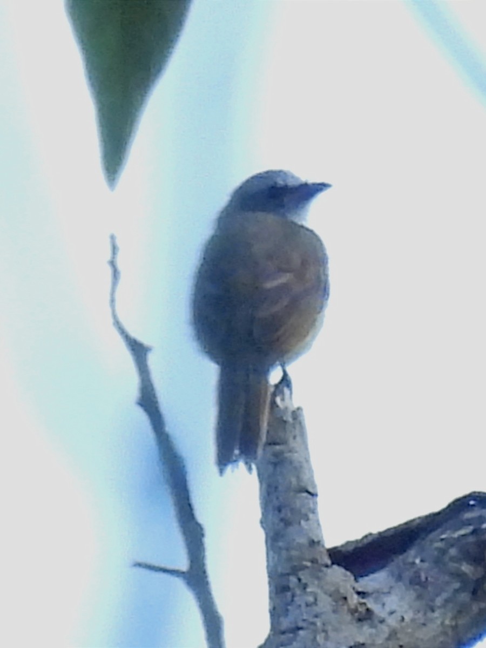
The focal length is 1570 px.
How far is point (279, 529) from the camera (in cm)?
46.0
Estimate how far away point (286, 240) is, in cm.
79.7
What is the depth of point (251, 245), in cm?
79.3
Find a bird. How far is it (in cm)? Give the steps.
Position in the image: (259, 302)
Endpoints: (220, 473), (279, 169)
Span in pixels = √((279 - 220)² + (473 - 169)²) = 310 px
Actual span ≈ 14.7 cm
Distance = focal length · actual span / span in pixels = 1570 · 14.7 / 310 = 74.4 cm
